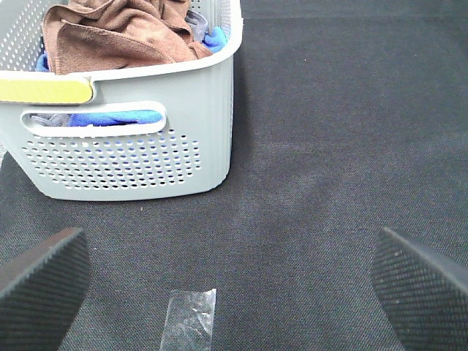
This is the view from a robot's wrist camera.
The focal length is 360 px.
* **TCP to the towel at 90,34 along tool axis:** 35 cm.
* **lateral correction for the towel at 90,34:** Left.
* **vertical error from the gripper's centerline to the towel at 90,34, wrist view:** Up 6 cm.
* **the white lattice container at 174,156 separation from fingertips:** 25 cm.
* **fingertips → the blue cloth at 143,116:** 24 cm.
